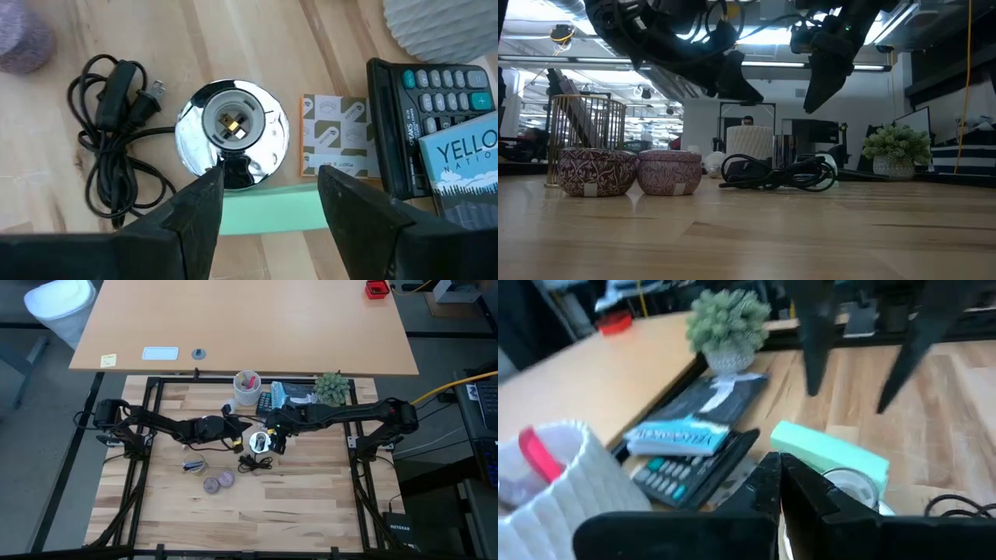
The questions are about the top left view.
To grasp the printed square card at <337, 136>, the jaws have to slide right.
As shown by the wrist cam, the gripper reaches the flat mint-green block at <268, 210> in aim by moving down.
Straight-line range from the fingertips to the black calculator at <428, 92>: 0.196 m.
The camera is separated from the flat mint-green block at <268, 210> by 0.185 m.
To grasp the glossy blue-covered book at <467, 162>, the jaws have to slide right.
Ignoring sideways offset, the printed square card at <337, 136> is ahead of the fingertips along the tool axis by 0.122 m.
